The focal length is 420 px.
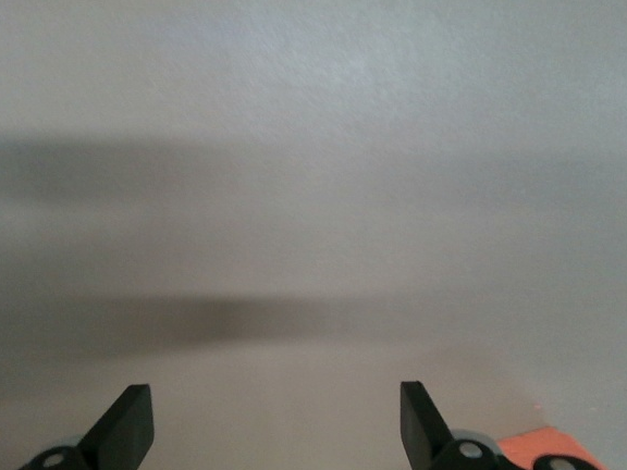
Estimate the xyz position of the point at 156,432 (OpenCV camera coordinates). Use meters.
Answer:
(-0.094, 0.118, 0.248)

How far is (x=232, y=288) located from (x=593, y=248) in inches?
9.18

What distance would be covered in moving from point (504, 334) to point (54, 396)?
0.908 feet

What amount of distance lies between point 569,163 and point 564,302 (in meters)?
0.095

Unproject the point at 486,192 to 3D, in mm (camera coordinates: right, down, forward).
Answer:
(101, -25, 248)

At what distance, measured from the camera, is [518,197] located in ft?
0.833

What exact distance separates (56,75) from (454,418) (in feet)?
1.023

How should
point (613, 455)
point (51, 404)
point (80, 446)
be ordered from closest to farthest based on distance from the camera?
point (80, 446) < point (51, 404) < point (613, 455)

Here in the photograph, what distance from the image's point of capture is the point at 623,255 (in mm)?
283

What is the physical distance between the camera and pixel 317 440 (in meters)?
0.274

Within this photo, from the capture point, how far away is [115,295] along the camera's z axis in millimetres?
221

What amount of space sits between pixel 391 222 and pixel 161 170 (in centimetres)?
12.7

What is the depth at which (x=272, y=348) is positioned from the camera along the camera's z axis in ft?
0.815

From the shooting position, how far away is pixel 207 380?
245mm

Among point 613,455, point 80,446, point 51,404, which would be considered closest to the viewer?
point 80,446

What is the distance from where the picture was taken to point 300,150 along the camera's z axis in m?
0.219

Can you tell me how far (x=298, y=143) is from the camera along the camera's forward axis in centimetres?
21.8

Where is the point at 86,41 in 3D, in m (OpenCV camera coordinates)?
(-0.102, -0.087, 0.186)

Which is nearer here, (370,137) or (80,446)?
(80,446)

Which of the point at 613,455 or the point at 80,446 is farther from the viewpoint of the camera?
the point at 613,455

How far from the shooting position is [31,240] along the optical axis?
0.670ft

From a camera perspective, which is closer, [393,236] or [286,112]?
[286,112]

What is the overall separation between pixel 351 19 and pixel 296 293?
0.147 metres
